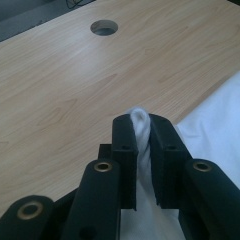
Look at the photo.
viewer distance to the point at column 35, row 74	12.5 inches
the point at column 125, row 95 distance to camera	11.7 inches
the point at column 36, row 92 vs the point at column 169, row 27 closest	The point at column 36, row 92
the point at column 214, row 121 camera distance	10.4 inches
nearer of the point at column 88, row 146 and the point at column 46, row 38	The point at column 88, row 146
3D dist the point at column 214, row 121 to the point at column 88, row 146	6.1 inches
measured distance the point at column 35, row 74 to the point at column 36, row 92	1.4 inches
